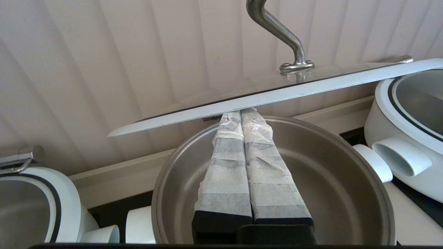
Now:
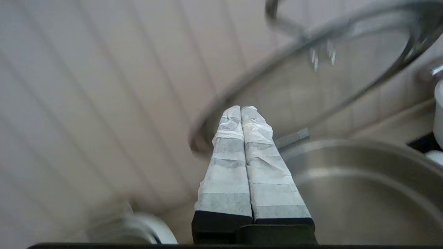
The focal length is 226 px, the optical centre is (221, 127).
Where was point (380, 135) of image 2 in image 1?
[319, 123]
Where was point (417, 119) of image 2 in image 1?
[354, 114]
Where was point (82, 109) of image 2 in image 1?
out of view
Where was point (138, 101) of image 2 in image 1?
[54, 27]
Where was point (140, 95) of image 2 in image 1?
[58, 19]
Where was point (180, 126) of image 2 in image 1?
[110, 71]
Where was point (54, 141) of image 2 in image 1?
out of view
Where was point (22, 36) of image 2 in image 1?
out of view
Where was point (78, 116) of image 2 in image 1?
out of view
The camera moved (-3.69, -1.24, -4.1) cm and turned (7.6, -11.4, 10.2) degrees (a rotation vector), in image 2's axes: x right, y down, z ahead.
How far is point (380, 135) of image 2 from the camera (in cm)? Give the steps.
Same point in image 1: (319, 123)
Lens distortion: small
Without the rotation = (319, 123) rotated by (-7.6, 11.4, -10.2) degrees = (378, 131)
Disparity in y = 131 - 135 = -4 px, too small to triangulate
Depth by eye ≈ 51.2 cm
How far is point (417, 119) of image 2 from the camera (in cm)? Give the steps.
Same point in image 1: (354, 114)
Lens distortion: small
Without the rotation = (354, 114) rotated by (-7.6, 11.4, -10.2) degrees = (420, 113)
Disparity in y = 113 - 119 = -6 px, too small to triangulate
Depth by eye ≈ 51.2 cm
